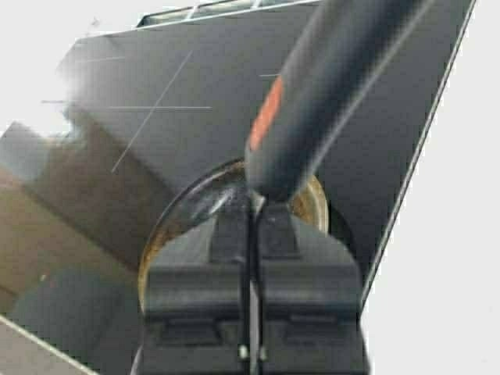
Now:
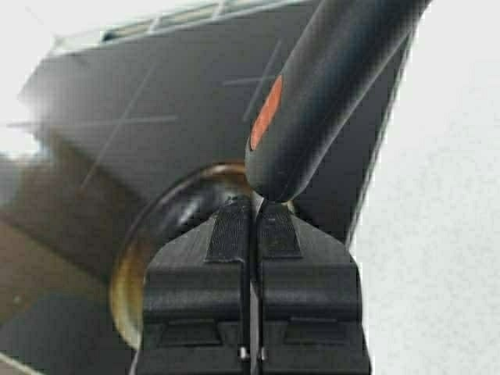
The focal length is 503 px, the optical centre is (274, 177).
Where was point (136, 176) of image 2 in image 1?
[167, 163]
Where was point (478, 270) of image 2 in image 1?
out of view
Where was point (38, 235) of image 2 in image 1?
[66, 215]
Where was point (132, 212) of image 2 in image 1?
[161, 200]
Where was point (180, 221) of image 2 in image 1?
[210, 212]
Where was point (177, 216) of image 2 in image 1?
[207, 207]
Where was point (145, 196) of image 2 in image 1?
[175, 184]
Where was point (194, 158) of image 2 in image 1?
[226, 149]
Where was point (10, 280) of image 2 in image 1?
[37, 258]
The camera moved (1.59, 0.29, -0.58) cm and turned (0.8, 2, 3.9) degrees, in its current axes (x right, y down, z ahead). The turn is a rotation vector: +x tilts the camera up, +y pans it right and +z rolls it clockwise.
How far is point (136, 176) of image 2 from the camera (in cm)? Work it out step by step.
In image 1: (167, 163)
Lens distortion: small
Without the rotation = (167, 163) rotated by (-0.8, -2, -3.9) degrees = (148, 178)
Shift in x = 148 - 136 = 12 px
Pixels from centre = 148 - 274 = -126 px
Depth = (focal length · move right - pixels from centre · move ahead) / shift = (503 · 1.59 - (-126) · (-0.58)) / 12 = (799.77 - 73.08) / 12 = 726.69 / 12 = 60.6 cm
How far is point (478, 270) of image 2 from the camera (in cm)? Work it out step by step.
In image 1: out of view, so can't triangulate
Depth ≈ 36.0 cm
